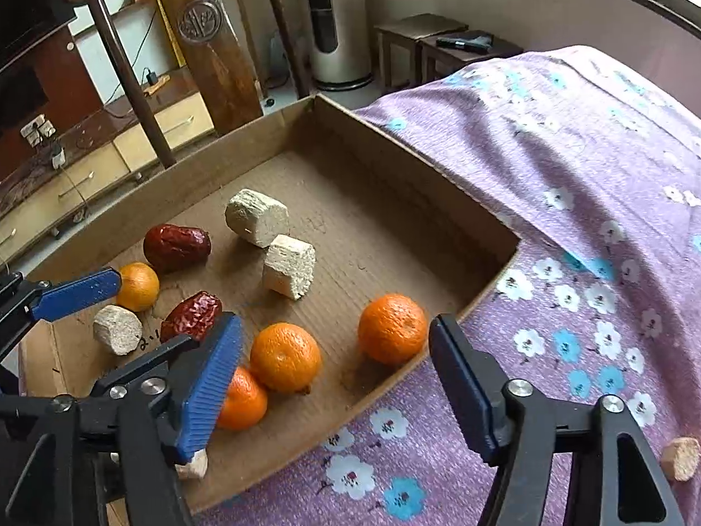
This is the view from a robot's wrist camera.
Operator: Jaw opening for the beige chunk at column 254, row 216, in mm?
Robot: 30 millimeters
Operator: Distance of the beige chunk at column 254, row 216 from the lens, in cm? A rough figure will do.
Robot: 20 centimeters
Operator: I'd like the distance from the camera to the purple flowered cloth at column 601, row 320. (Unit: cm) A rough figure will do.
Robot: 17 centimeters
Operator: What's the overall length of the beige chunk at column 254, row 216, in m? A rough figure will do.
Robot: 0.04 meters
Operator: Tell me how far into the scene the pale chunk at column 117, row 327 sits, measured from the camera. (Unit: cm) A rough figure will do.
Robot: 17 centimeters
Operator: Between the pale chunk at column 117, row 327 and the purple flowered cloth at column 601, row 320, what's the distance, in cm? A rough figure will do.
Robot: 31 centimeters
